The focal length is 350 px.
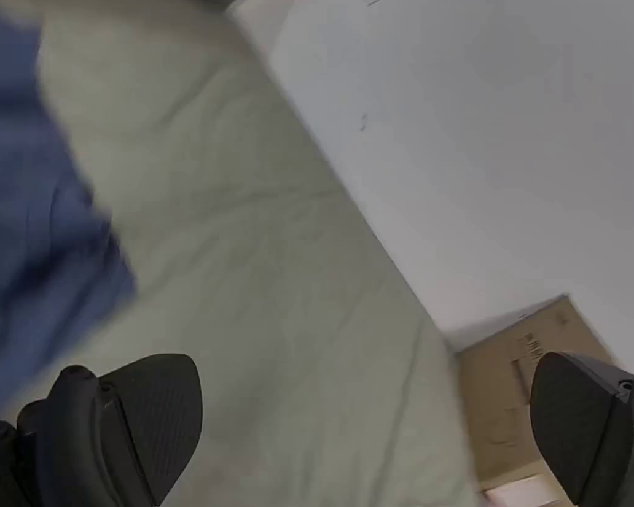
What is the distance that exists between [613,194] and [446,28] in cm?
81.3

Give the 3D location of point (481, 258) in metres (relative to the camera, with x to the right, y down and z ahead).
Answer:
(0.560, 0.027, 1.106)

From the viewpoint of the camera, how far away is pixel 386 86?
0.97 metres

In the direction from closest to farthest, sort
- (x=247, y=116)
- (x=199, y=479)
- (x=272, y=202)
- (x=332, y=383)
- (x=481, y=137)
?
(x=199, y=479) < (x=332, y=383) < (x=272, y=202) < (x=247, y=116) < (x=481, y=137)

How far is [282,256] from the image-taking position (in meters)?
0.59

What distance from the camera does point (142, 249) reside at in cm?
35.5

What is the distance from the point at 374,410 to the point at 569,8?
1.25 m

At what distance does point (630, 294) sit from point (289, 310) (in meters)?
1.36

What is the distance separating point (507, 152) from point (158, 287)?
3.380 feet

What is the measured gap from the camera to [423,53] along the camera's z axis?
898 mm

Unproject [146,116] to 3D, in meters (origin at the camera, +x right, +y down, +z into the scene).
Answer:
(-0.247, -0.183, 0.435)

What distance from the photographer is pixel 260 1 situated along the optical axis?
3.104ft

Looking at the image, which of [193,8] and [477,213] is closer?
[193,8]

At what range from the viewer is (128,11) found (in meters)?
0.46

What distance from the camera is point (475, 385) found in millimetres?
1068

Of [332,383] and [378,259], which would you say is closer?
[332,383]

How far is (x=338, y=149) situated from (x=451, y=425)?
891mm

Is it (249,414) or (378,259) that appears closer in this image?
(249,414)

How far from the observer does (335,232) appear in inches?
33.36

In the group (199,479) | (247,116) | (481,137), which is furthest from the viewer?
(481,137)

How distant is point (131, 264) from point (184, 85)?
371mm

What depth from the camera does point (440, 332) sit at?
1248mm

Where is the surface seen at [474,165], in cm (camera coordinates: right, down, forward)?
(49.3, -27.1, 99.4)
